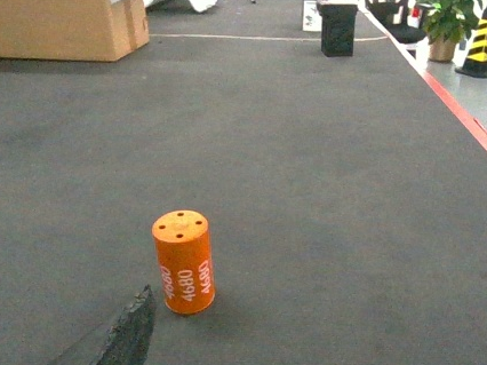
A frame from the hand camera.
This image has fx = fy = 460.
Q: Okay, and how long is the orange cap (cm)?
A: Approximately 9.1 centimetres.
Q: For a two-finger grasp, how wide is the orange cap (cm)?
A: Approximately 4.3 centimetres.
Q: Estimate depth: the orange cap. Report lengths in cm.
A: Approximately 36.9 centimetres.
